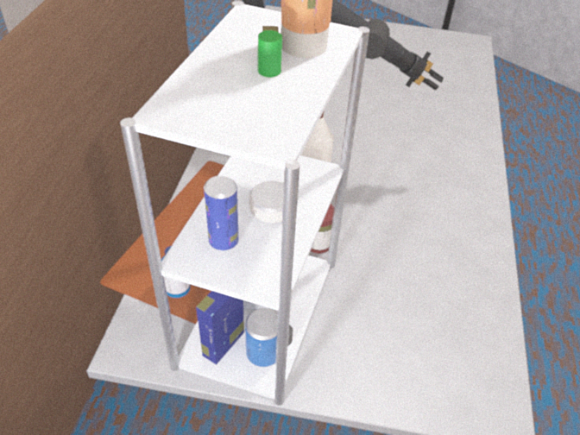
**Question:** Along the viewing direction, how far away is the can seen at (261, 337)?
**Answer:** 44.4 inches.

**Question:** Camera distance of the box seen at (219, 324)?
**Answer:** 44.5 inches.

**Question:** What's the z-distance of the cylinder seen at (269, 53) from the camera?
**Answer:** 33.0 inches.

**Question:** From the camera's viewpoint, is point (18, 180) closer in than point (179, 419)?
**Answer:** Yes.

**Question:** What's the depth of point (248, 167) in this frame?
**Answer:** 46.5 inches.

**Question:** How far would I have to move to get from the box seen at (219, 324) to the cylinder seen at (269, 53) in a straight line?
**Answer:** 21.2 inches.

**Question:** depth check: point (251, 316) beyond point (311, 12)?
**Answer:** Yes.

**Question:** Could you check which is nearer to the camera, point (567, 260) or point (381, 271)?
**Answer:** Point (381, 271).

